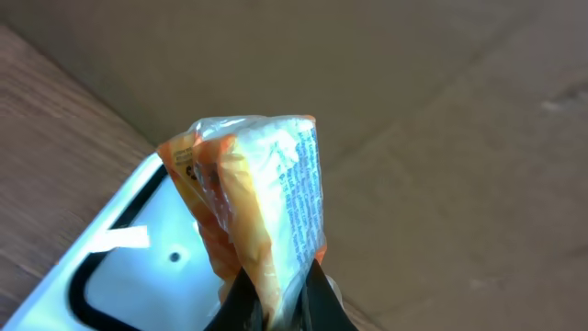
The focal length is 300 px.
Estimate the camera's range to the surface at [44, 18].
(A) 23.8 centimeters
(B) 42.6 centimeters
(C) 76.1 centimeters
A

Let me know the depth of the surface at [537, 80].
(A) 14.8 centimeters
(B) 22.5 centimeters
A

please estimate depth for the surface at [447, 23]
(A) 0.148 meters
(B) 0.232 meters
A

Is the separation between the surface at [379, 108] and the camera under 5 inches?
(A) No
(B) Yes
A

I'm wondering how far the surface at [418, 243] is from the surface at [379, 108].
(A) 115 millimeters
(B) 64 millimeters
A

